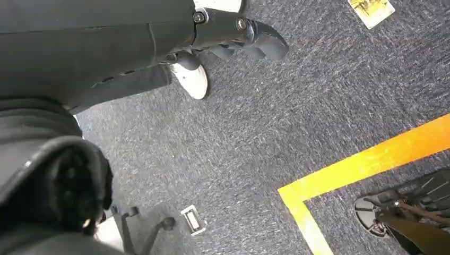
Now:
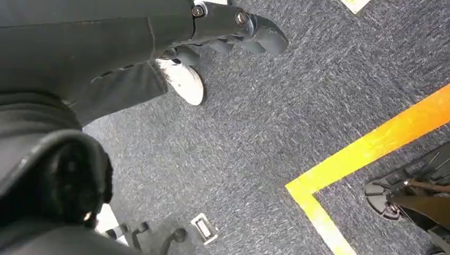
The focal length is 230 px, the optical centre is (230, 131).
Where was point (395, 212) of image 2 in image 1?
[382, 230]
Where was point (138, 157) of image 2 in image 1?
[134, 142]
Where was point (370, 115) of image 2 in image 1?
[370, 131]
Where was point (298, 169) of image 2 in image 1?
[292, 175]
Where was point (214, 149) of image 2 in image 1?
[212, 144]
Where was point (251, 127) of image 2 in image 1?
[251, 128]
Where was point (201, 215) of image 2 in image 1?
[192, 207]
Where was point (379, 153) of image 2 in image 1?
[374, 170]
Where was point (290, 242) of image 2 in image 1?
[275, 244]
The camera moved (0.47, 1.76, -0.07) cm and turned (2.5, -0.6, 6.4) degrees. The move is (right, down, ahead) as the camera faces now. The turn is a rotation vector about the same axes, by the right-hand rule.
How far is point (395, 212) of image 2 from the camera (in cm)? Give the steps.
Same point in image 1: (382, 230)
Lens distortion: small
Without the rotation = (382, 230) rotated by (-2.5, 0.6, -6.4) degrees = (399, 225)
Disparity in y = 225 - 212 = 13 px
Pixels from centre = 225 - 131 = 94 px
Depth = (focal length * move down - pixels from centre * move ahead) / disparity = (230 * 1.76 - 94 * (-0.07)) / 13 = (404.8 - (-6.58)) / 13 = 411.38 / 13 = 31.6 cm
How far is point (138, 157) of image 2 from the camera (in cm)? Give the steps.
Same point in image 1: (134, 142)
Lens distortion: small
Without the rotation = (134, 142) rotated by (-2.5, 0.6, -6.4) degrees = (139, 163)
Disparity in y = 163 - 157 = 6 px, too small to triangulate
Estimated depth ≈ 67.8 cm
